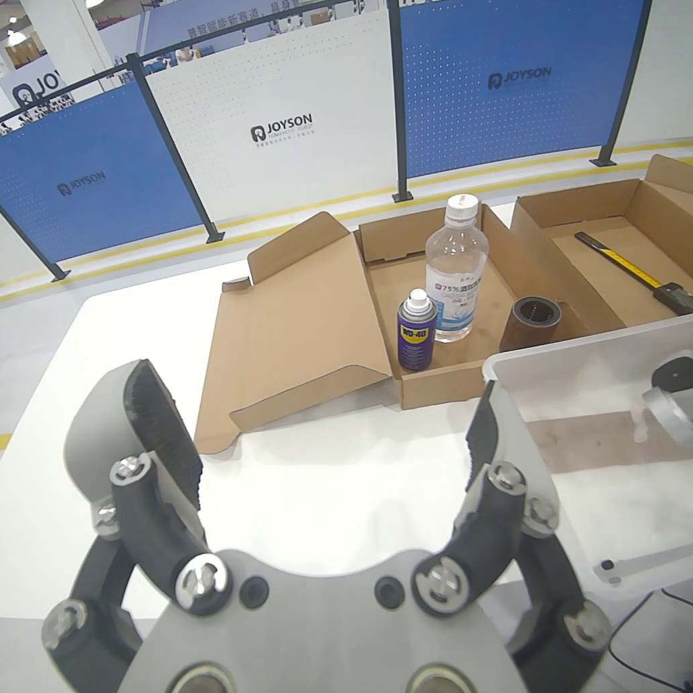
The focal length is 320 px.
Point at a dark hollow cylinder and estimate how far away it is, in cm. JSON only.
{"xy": [532, 324], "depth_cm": 34.7}
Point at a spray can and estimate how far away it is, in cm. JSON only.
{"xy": [415, 332], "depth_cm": 36.5}
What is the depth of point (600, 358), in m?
0.325
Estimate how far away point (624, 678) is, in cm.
20.7
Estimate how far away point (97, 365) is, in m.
0.563
